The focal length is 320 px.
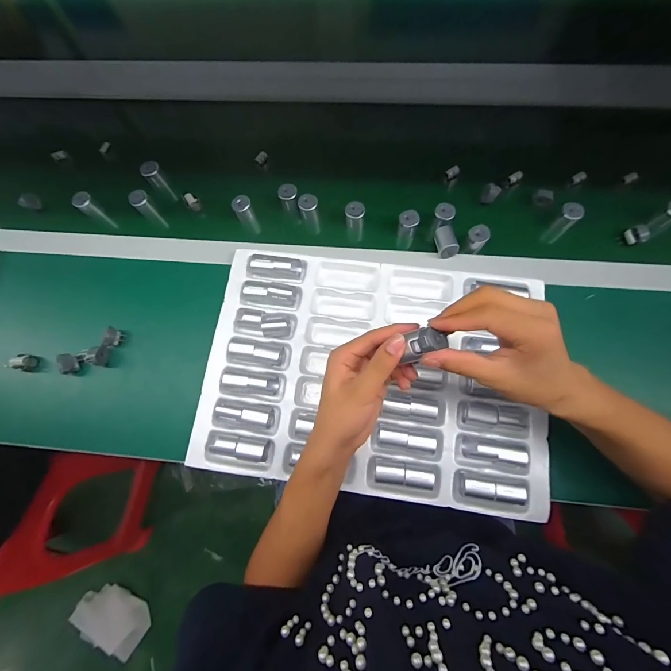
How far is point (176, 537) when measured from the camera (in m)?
1.077

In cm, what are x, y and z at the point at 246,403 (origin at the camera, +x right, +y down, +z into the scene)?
(-12.0, 9.2, 43.8)

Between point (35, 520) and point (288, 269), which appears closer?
point (288, 269)

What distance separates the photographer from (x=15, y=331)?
0.494 m

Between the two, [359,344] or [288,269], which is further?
[288,269]

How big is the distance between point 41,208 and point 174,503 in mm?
934

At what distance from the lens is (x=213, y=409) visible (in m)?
0.439

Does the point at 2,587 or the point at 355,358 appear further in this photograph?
the point at 2,587

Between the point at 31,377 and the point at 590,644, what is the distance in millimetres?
693

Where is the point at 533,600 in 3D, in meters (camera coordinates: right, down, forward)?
(0.174, 0.232, 0.282)

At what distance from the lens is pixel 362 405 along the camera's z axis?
11.47 inches

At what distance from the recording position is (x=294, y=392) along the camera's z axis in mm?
442

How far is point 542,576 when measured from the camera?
31.0cm

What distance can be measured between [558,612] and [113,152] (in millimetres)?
861

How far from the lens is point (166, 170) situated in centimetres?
61.3

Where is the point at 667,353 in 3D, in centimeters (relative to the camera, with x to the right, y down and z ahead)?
(45.9, 2.4, 44.6)

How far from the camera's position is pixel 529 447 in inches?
16.16

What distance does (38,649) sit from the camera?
1023 mm

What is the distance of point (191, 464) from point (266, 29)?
230.2 cm

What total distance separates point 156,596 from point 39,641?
39.0cm

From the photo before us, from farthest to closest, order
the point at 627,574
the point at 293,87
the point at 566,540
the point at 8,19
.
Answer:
1. the point at 8,19
2. the point at 293,87
3. the point at 566,540
4. the point at 627,574

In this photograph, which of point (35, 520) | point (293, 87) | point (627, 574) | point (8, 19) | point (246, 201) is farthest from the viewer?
point (8, 19)

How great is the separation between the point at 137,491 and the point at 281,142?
3.403 ft
